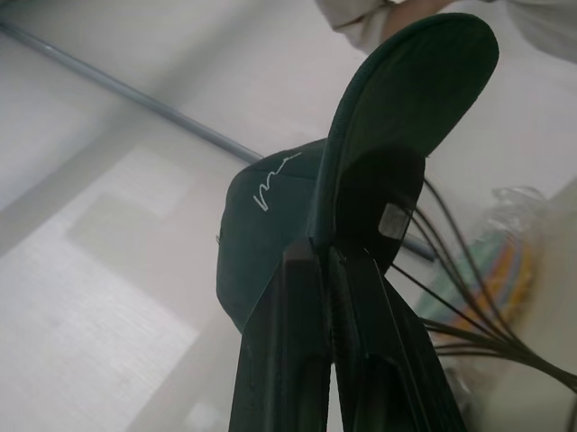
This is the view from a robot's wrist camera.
> Say the depth of the spot at <45, 370>.
66.4 cm
> Q: distance between the spot at <108, 274> and the spot at <45, 370>?
20.6 cm
> The spot at <250, 354> and the spot at <109, 260>: which one is nearer to the camera?
The spot at <250, 354>
> Determine the additional camera distance of the spot at <464, 44> over the spot at <355, 323>.
4.4 cm
> Please report the distance between the lens and the spot at <108, 274>.
75.8 cm
> How far would I have to move to get from the spot at <109, 260> to the spot at <152, 393> in a straight line?
29.2 cm
> Guess how far the spot at <152, 393> is from the lens.
67.1 cm
> Distance from the spot at <250, 354> to the spot at <464, 44>?
10.8 cm
